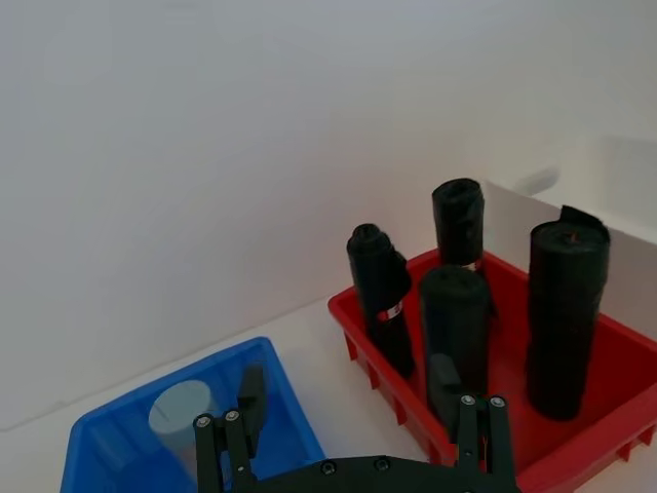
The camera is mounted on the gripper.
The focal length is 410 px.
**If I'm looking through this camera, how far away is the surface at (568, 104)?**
Roughly 57 cm.

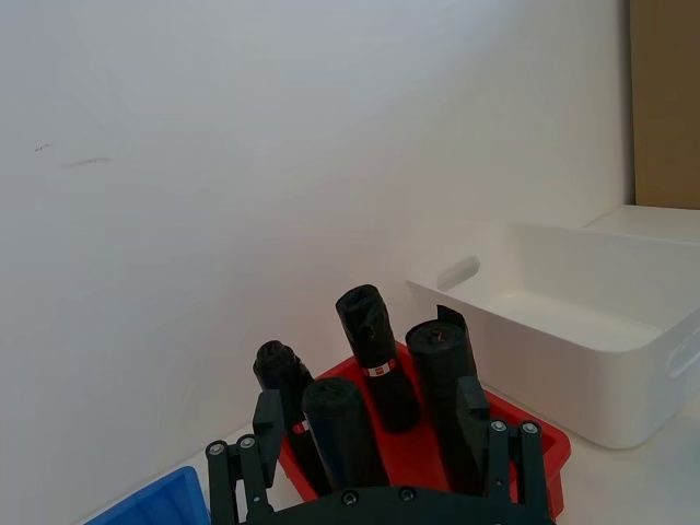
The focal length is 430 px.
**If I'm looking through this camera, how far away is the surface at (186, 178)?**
Roughly 46 cm.

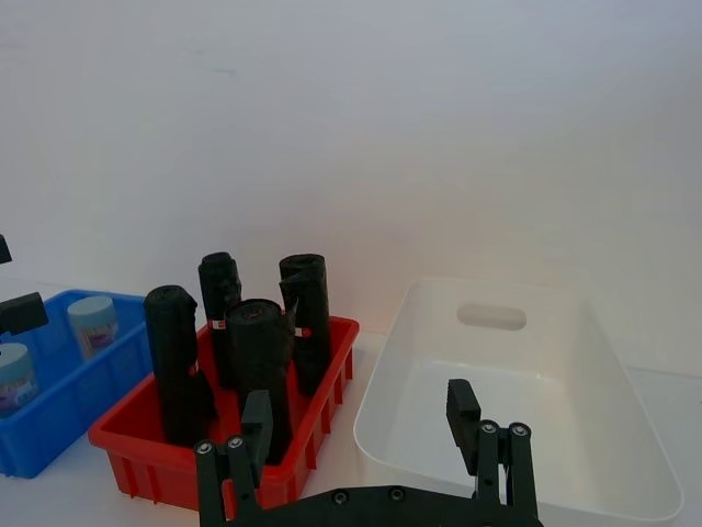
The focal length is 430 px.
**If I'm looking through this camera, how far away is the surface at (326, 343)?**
Roughly 47 cm.

